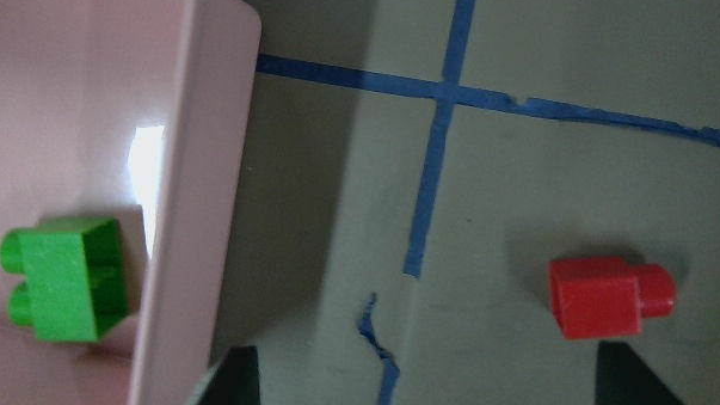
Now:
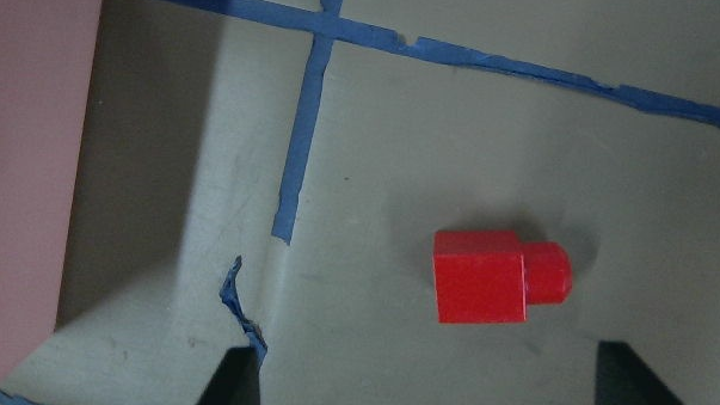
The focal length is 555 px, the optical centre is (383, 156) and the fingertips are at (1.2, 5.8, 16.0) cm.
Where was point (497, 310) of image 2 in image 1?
[616, 325]
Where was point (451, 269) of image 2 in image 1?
[576, 293]
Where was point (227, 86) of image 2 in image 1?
[361, 148]
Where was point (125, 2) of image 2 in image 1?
[271, 83]
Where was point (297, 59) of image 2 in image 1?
[423, 122]
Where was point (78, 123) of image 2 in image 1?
[234, 189]
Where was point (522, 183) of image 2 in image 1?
[621, 215]
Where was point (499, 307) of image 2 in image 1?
[617, 323]
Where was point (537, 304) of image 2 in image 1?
[647, 317]
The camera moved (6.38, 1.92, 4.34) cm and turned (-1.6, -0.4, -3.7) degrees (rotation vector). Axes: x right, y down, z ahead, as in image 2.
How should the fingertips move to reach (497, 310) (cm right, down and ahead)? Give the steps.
Same point in image 1: (616, 325)
Lens distortion: small
With the camera's turn undone = (616, 325) rotated by (1.6, 0.4, 3.7) degrees = (608, 323)
Parallax in x = 608 - 497 = 111 px
Pixels from centre = 608 - 383 = 225 px
Depth = (focal length * move right - pixels from centre * move ahead) / parallax = (555 * 6.38 - 225 * 4.34) / 111 = (3540.9 - 976.5) / 111 = 2564.4 / 111 = 23.1 cm
Right of the camera = (x - centre x) * depth / focal length = (497 - 383) * 23.1 / 555 = 4.7 cm
Down from the camera = (y - centre y) * depth / focal length = (310 - 156) * 23.1 / 555 = 6.4 cm
Offset = (right, down, depth) - fingertips = (4.7, 6.4, 23.1) - (1.2, 5.8, 16.0) = (3.5, 0.6, 7.1) cm
Between the fingers? no
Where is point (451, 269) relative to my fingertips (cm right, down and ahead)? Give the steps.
Same point in image 1: (576, 293)
Lens distortion: small
With the camera's turn undone = (576, 293) rotated by (1.6, 0.4, 3.7) degrees = (570, 289)
Parallax in x = 570 - 451 = 119 px
Pixels from centre = 570 - 383 = 187 px
Depth = (focal length * move right - pixels from centre * move ahead) / parallax = (555 * 6.38 - 187 * 4.34) / 119 = (3540.9 - 811.58) / 119 = 2729.32 / 119 = 22.9 cm
Right of the camera = (x - centre x) * depth / focal length = (451 - 383) * 22.9 / 555 = 2.8 cm
Down from the camera = (y - centre y) * depth / focal length = (269 - 156) * 22.9 / 555 = 4.7 cm
Offset = (right, down, depth) - fingertips = (2.8, 4.7, 22.9) - (1.2, 5.8, 16.0) = (1.6, -1.1, 6.9) cm
Between the fingers? no
